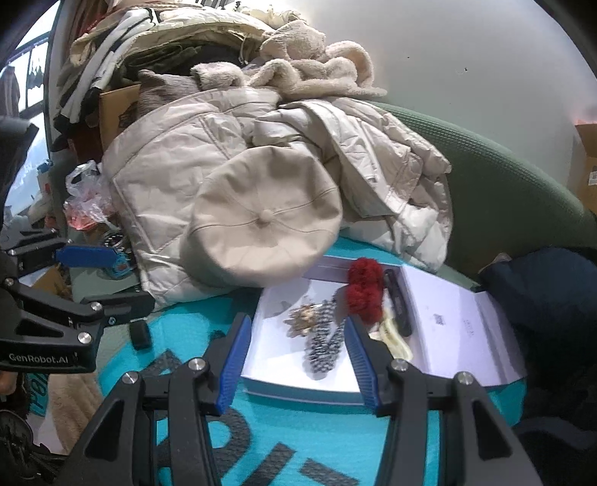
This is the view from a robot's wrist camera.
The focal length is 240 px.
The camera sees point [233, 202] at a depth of 331 mm.
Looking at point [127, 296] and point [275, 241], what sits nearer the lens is point [127, 296].
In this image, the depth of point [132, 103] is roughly 381 mm.
